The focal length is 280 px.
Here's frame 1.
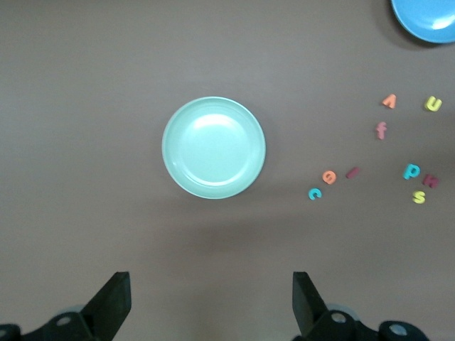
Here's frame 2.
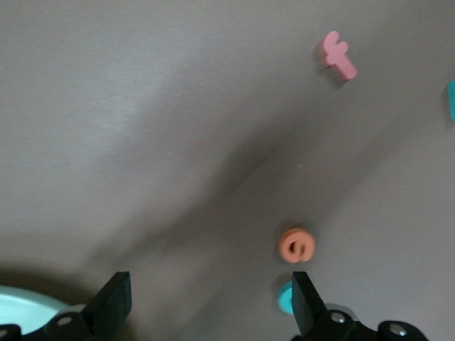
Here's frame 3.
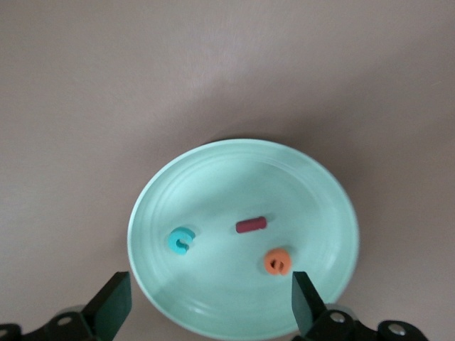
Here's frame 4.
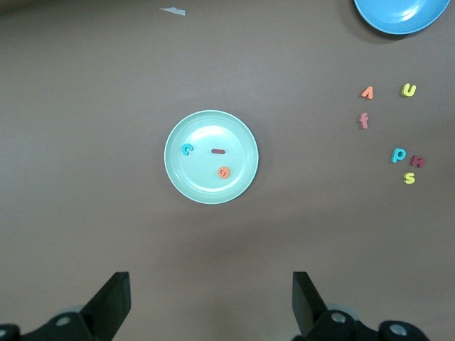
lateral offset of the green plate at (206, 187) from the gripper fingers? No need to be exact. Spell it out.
Forty-one millimetres to the left.
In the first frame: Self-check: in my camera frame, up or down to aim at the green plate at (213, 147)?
Up.
